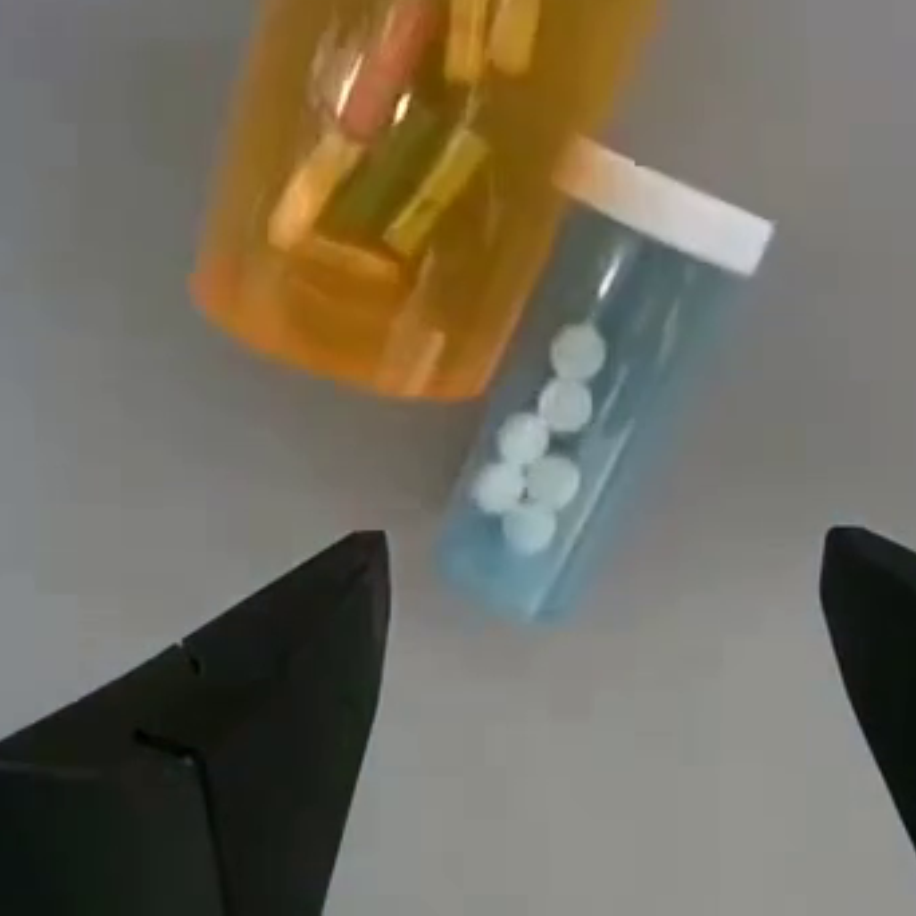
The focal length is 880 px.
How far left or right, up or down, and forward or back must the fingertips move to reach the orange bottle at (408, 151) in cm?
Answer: 2.7 cm left / 5.0 cm up / 1.3 cm forward.
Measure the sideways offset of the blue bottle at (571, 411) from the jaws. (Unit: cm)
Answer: 0.7 cm left.
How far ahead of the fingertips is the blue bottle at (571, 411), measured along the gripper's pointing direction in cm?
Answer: 2.5 cm.
